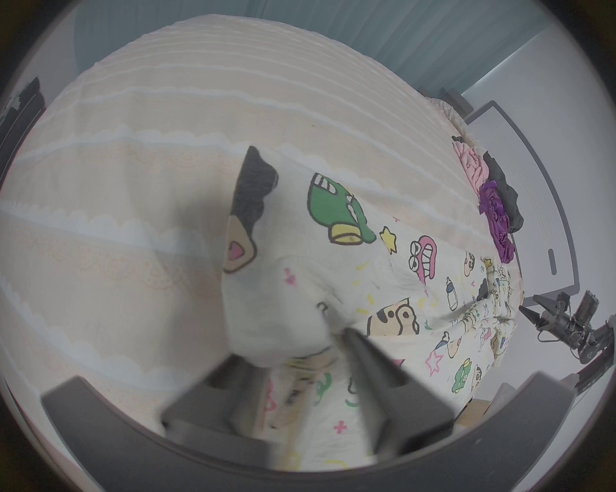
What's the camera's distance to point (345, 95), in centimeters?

Somewhere near 20.2 centimeters.

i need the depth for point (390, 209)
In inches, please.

5.8 inches, roughly.

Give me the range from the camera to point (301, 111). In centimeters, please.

Approximately 14.5 centimeters.

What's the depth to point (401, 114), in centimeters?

About 28.3 centimeters from the camera.

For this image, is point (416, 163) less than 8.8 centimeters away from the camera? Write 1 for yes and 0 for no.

0

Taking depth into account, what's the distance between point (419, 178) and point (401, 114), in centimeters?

Roughly 22.7 centimeters.

